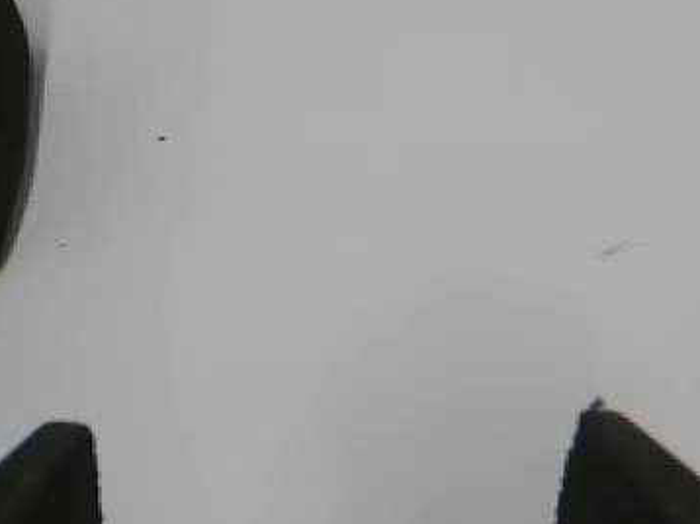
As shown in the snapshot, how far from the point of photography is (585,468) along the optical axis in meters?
0.110

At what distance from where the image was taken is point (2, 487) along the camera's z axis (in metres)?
0.097

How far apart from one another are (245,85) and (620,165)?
0.180 meters

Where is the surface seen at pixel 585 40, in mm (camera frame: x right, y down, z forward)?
(111, -104, 458)

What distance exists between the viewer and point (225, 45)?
48.5cm

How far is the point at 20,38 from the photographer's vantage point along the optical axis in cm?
47.9

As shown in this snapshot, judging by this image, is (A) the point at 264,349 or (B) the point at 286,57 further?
(B) the point at 286,57

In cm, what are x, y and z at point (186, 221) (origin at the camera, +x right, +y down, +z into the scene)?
(-7.2, -1.8, 42.2)

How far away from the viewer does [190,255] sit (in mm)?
411

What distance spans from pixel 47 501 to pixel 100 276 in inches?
12.62

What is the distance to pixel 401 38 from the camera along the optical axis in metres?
0.474

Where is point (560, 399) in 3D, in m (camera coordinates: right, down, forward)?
(0.077, 0.051, 0.351)

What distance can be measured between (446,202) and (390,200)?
0.024 meters

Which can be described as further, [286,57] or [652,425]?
[286,57]

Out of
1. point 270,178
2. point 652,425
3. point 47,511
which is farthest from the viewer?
point 270,178

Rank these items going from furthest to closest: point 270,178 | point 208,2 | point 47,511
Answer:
point 208,2 > point 270,178 > point 47,511

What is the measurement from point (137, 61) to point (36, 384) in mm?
182

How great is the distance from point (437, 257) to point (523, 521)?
11.6 centimetres

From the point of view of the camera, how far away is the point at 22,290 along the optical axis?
410 mm

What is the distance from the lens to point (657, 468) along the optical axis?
101 mm

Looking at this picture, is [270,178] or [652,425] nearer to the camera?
[652,425]

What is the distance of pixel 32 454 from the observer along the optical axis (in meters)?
0.104

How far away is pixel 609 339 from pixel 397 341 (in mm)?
80
